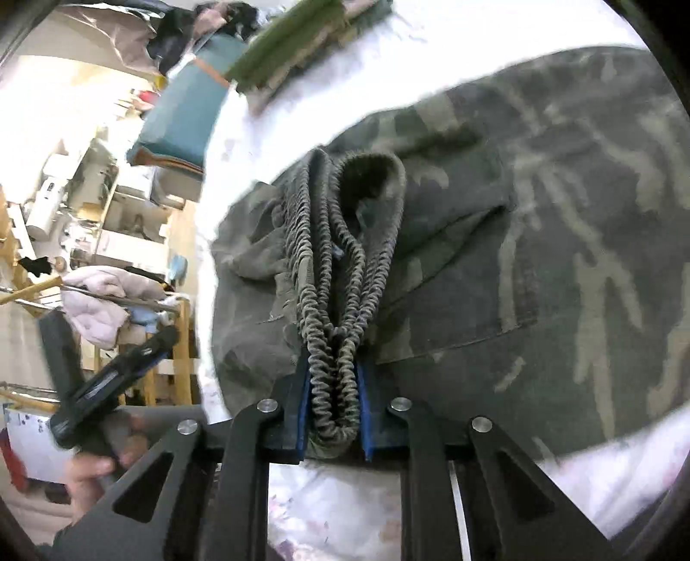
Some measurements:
- Which is the closer of the two, the point at (459, 146) or the camouflage pants at (539, 259)?
- The camouflage pants at (539, 259), by the look of it.
- From where this photo was taken, how far away is the point at (460, 159) in cm? A rough figure will do.
- The camera is 15 cm from the point at (460, 159).
- Depth to the point at (211, 105), please. (Unit: cm) A rough figure will do.
- The depth is 56 cm.
- Along the viewing direction, how far away is the point at (315, 405) in cm? A rough figure will do.
- Depth: 9 cm.
